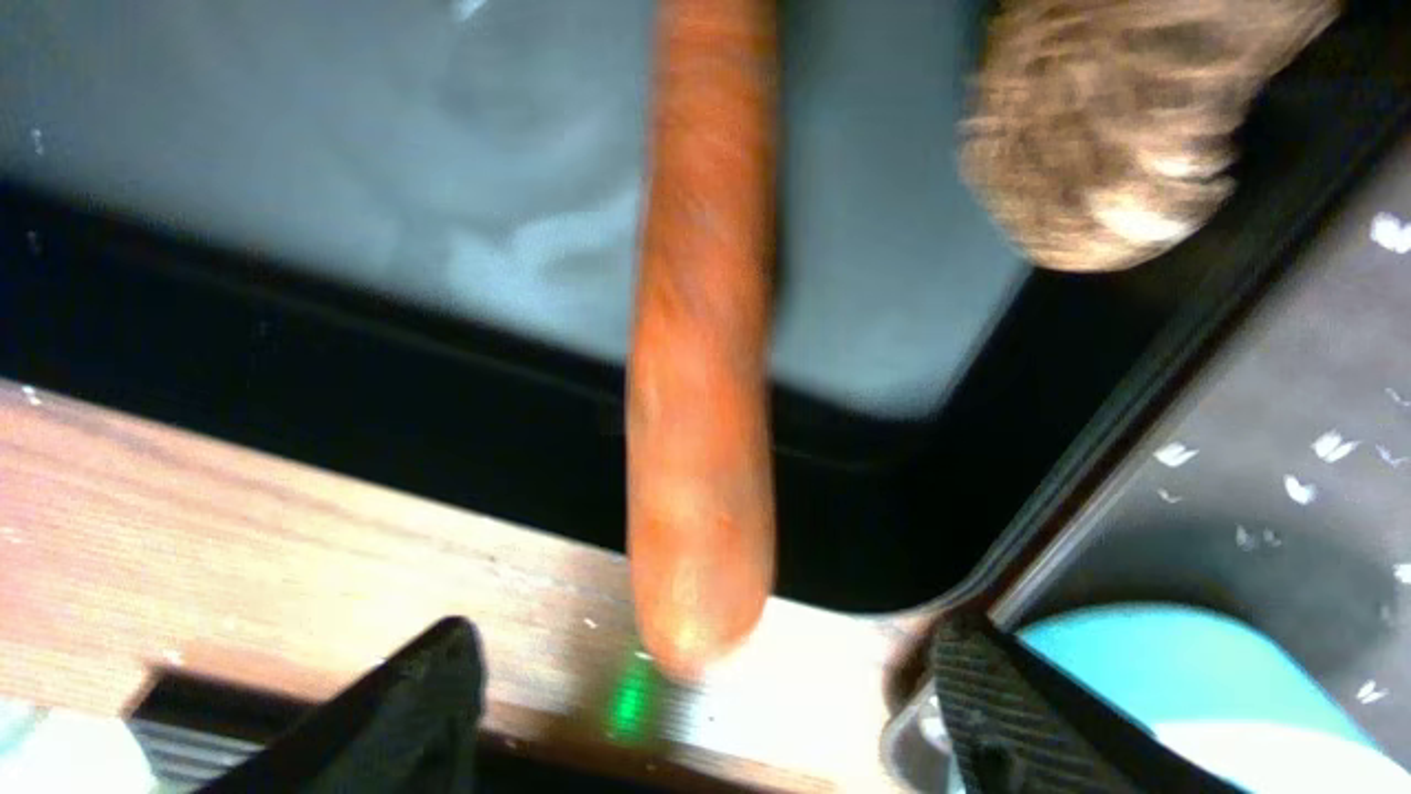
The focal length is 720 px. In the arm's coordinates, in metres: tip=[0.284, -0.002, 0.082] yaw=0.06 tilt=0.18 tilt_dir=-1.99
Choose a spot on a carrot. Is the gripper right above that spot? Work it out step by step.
Carrot: at (697, 367)
Where the gripper would land: (722, 485)
Offset right in the image: about -0.005 m
Offset up in the image: about 0.017 m
Image right, in the arm's axes = (cos(yaw), sin(yaw)) = (cos(0.06), sin(0.06)) = (0.998, 0.060)
Image up, in the arm's axes = (-sin(yaw), cos(yaw)) = (-0.060, 0.998)
Move = offset right * image right + offset up * image up = -0.005 * (0.998, 0.060) + 0.017 * (-0.060, 0.998) = (-0.006, 0.017) m
Target = tip + move = (0.284, -0.002) + (-0.006, 0.017) = (0.278, 0.015) m
Distance to move = sqrt((-0.006)^2 + 0.017^2) = 0.018 m
Lined up (within 0.02 m)? 0.018 < 0.02, so yes
